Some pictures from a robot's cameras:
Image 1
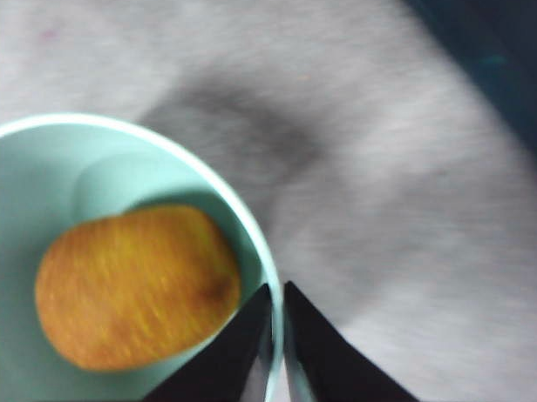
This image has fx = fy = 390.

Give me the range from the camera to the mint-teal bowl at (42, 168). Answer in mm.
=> 136 millimeters
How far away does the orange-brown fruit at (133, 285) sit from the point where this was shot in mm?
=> 125 millimeters
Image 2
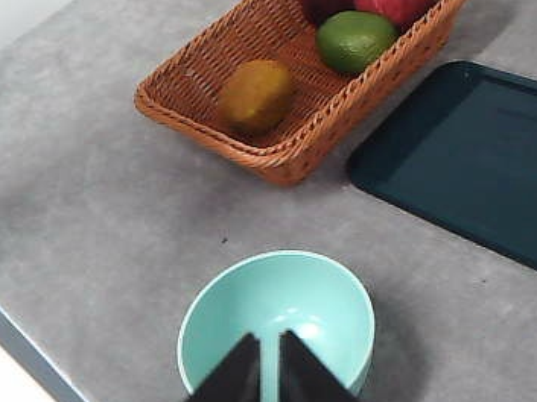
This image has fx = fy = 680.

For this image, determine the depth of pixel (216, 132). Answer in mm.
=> 530 millimeters
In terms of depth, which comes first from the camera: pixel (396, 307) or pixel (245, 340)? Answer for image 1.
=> pixel (245, 340)
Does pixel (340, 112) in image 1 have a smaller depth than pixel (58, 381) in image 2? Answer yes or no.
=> yes
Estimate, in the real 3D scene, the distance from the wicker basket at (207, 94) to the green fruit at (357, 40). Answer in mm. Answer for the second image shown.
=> 152 millimeters
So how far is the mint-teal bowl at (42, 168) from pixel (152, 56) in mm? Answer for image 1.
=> 58 millimeters
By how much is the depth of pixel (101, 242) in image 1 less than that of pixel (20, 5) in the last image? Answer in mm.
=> 1386 millimeters
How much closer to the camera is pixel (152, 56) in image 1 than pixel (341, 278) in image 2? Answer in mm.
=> 277 millimeters
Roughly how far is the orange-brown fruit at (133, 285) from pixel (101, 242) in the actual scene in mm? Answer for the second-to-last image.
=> 19 millimeters
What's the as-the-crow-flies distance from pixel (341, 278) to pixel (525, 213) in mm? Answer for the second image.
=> 148 millimeters
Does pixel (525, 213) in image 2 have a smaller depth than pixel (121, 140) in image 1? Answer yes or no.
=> no
